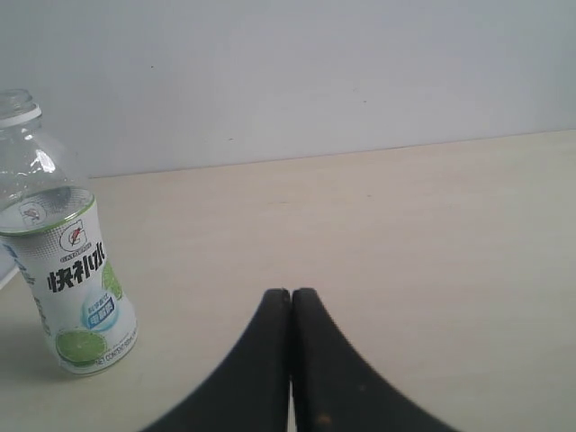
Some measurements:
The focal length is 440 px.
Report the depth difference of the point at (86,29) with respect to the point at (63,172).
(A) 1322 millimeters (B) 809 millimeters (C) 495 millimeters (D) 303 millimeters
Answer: D
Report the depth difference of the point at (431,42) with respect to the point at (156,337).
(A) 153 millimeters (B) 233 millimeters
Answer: B
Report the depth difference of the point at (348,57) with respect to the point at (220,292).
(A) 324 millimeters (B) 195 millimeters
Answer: B
